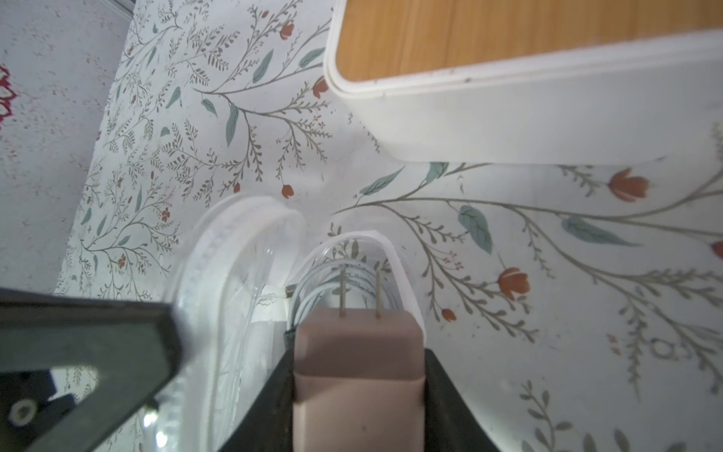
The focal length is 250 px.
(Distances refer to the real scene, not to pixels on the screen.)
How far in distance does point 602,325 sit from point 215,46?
1.197 feet

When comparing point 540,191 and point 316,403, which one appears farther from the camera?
point 540,191

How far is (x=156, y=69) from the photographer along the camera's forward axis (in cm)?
33.4

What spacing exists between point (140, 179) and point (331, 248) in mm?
290

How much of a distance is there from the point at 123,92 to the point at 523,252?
21.11 inches

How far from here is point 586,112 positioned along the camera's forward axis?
7.3 centimetres

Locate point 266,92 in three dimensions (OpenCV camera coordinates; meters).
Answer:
(-0.077, -0.102, 0.213)

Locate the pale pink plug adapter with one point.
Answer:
(358,364)

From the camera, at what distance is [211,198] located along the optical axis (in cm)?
22.5

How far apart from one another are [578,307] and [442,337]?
0.177 feet

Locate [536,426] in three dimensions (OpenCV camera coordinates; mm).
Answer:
(69, 74, 97)

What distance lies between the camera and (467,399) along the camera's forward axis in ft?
0.36

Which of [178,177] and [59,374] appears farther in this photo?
[59,374]

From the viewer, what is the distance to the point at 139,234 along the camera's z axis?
0.28 metres

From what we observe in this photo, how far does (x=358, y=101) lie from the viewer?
0.09 meters

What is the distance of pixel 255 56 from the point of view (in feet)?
0.76

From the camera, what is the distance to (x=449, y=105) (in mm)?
82

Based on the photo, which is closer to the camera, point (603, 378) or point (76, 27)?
point (603, 378)
